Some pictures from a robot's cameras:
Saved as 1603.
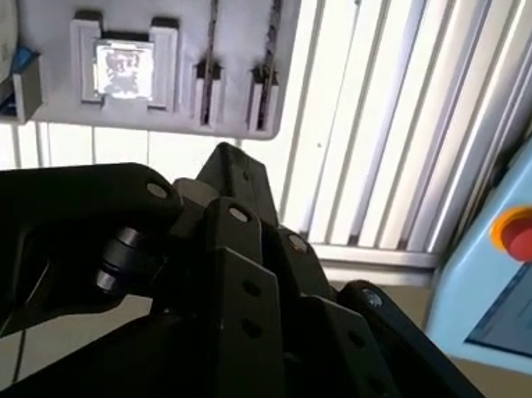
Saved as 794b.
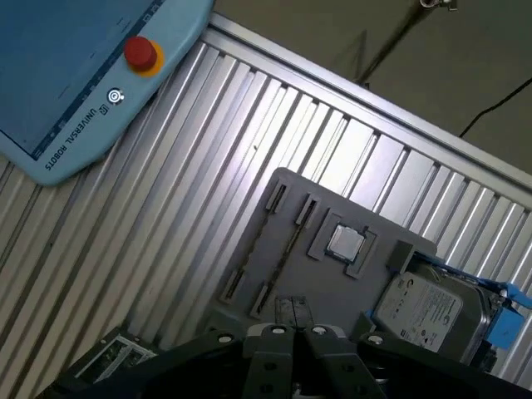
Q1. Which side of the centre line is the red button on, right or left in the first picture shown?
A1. right

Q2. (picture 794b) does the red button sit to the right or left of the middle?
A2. left

